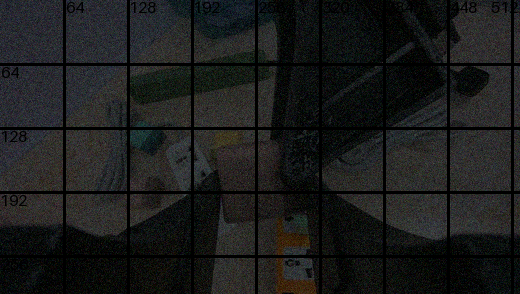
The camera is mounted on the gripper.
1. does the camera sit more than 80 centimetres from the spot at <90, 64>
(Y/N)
N.
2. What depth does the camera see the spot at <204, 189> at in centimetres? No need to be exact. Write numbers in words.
Twelve centimetres.
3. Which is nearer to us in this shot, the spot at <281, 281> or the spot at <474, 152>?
The spot at <281, 281>.
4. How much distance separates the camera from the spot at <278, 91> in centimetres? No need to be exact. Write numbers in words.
Seventeen centimetres.
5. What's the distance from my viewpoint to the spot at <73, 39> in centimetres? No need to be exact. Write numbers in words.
Forty-nine centimetres.
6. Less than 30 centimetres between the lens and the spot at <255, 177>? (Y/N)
Y.
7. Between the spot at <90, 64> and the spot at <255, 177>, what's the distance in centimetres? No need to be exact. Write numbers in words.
Fifty-six centimetres.
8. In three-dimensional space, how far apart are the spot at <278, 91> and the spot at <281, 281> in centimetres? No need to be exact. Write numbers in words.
Twenty-one centimetres.
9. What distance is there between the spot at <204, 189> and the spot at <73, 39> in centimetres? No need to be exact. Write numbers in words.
Fifty-four centimetres.
